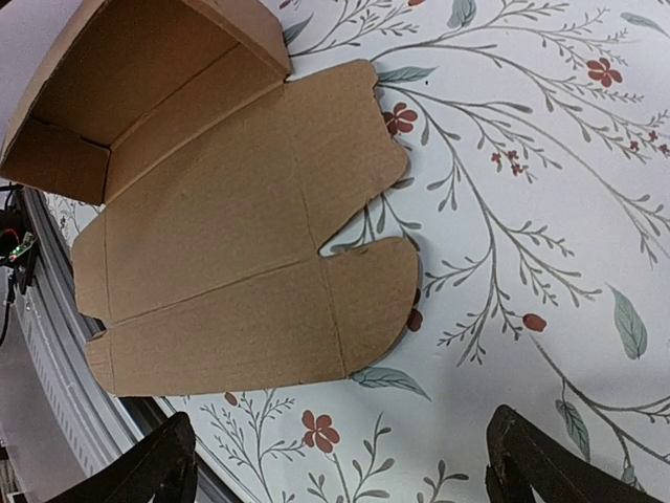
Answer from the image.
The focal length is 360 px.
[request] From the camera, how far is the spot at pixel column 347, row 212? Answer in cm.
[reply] 14
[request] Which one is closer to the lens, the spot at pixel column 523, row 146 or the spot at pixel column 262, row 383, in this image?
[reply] spot at pixel column 523, row 146
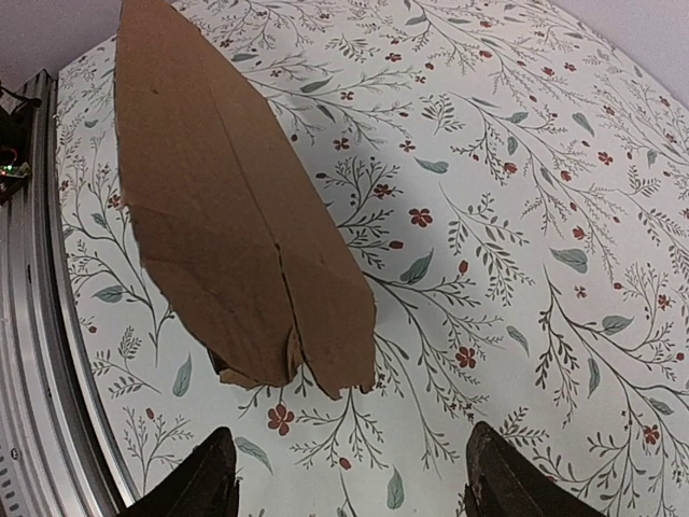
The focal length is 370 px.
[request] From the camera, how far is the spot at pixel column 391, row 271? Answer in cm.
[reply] 25
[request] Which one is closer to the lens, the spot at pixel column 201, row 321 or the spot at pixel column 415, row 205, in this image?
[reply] spot at pixel column 201, row 321
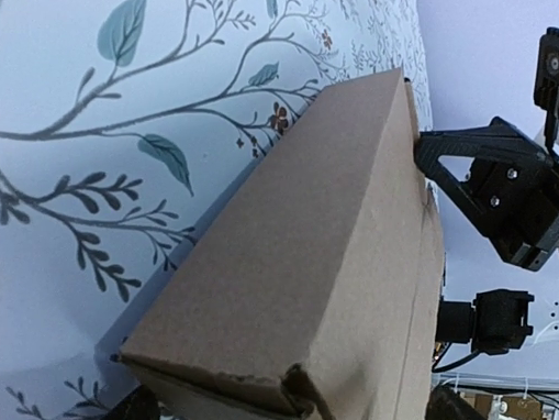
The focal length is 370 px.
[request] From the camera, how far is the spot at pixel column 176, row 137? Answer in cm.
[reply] 12
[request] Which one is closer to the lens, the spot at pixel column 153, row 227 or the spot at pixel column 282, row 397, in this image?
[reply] spot at pixel column 282, row 397
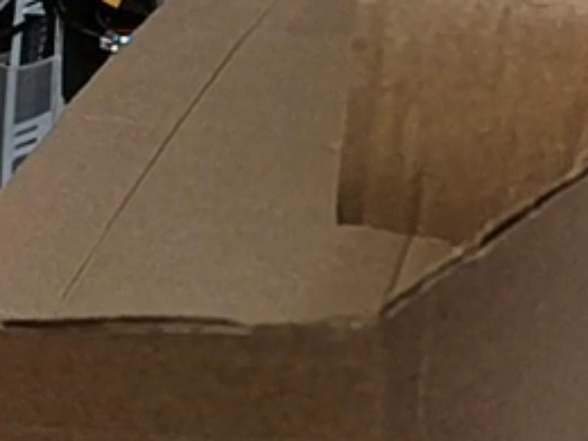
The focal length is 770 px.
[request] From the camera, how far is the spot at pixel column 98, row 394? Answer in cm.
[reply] 8
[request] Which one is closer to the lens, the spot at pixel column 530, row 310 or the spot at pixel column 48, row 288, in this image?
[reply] spot at pixel column 530, row 310
